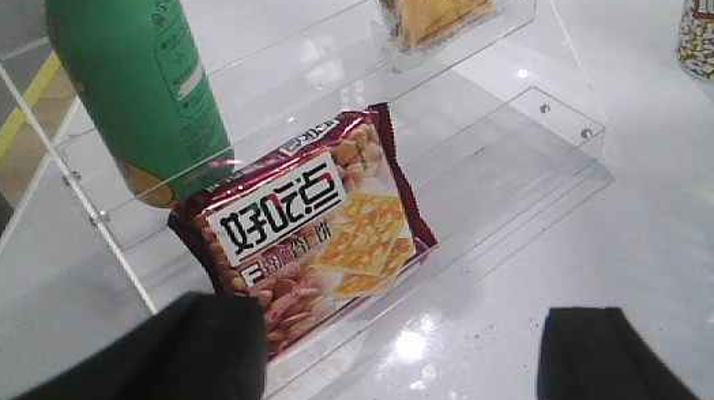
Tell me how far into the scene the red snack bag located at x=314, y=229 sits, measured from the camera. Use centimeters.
approx. 39.6 cm
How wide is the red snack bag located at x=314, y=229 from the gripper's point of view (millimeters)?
approx. 135 mm
